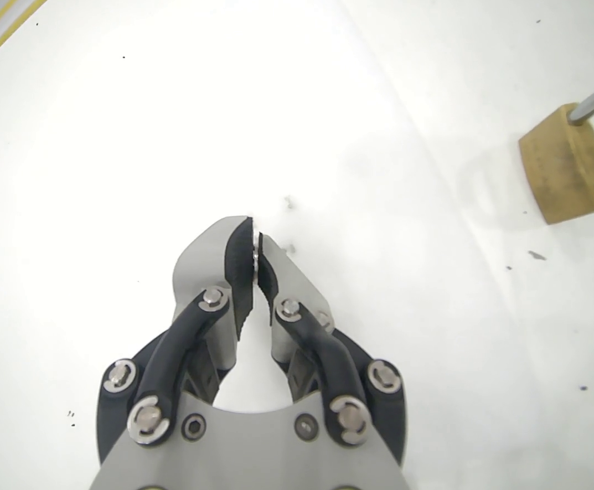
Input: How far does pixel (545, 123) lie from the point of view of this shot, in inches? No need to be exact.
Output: 5 inches
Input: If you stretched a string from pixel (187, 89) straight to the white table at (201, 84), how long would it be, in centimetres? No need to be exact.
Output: 1 centimetre
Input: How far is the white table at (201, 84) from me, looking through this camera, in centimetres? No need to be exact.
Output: 18 centimetres
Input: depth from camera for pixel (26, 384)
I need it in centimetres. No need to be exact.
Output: 17 centimetres
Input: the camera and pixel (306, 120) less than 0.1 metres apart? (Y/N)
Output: N
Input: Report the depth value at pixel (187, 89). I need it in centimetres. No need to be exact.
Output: 18 centimetres
